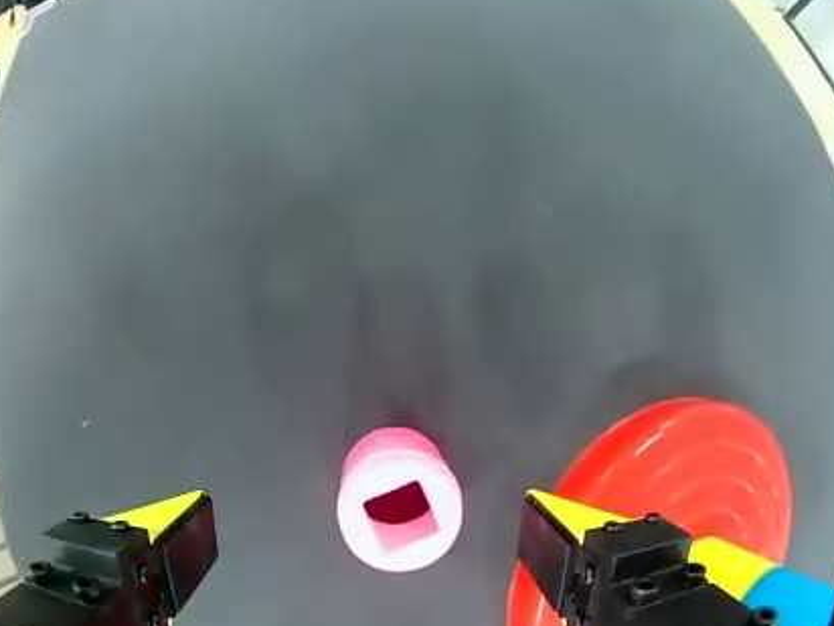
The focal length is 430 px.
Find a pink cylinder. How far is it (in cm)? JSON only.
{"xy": [401, 503], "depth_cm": 10.9}
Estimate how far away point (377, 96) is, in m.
0.176
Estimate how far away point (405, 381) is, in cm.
16.2
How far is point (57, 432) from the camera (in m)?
0.161
